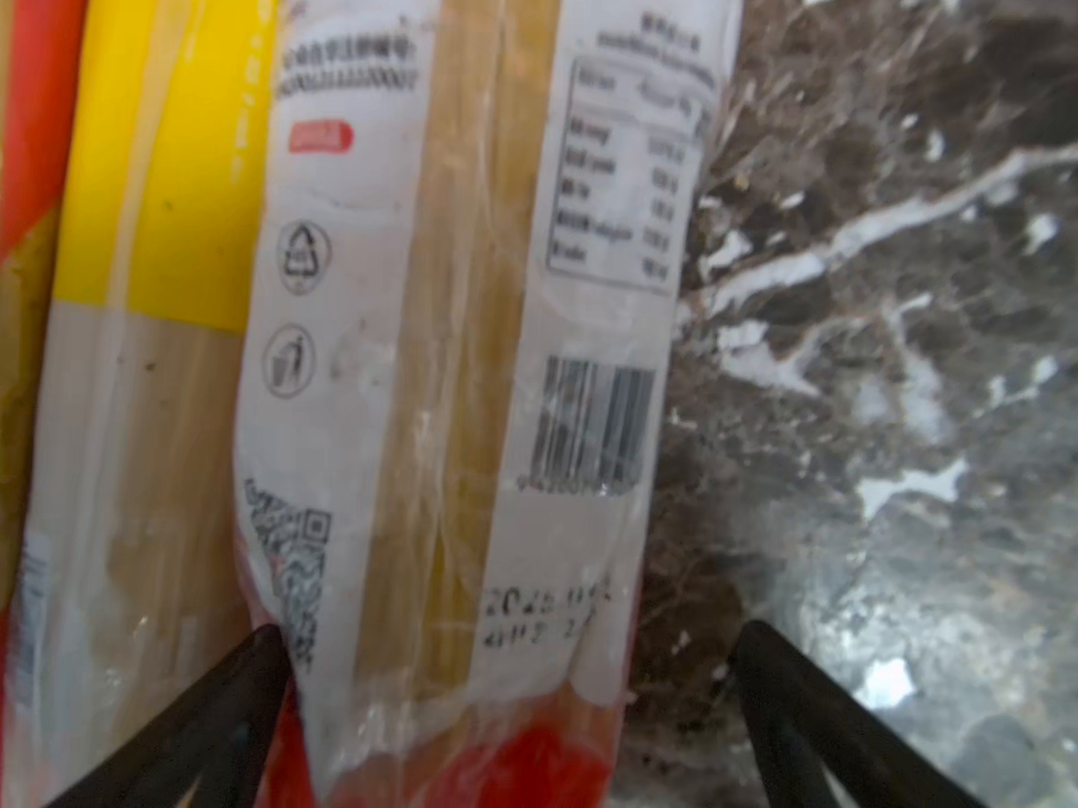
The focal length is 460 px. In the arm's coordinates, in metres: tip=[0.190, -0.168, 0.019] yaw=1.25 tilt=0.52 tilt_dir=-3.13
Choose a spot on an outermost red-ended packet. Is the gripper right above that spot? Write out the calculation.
Outermost red-ended packet: pixel (452, 414)
Spot straight below the gripper: (508, 645)
Offset right in the image ≈ -0.002 m
Offset up in the image ≈ 0.046 m
Image right, in the arm's axes = (cos(yaw), sin(yaw)) = (cos(1.25), sin(1.25)) = (0.315, 0.949)
Image up, in the arm's axes = (-sin(yaw), cos(yaw)) = (-0.949, 0.315)
Move = offset right * image right + offset up * image up = -0.002 * (0.315, 0.949) + 0.046 * (-0.949, 0.315) = (-0.044, 0.013) m
Target = tip + move = (0.190, -0.168) + (-0.044, 0.013) = (0.146, -0.155) m
Length of the move = sqrt((-0.044)^2 + 0.013^2) = 0.046 m
Lined up (within 0.02 m)? 0.046 >= 0.02, so no
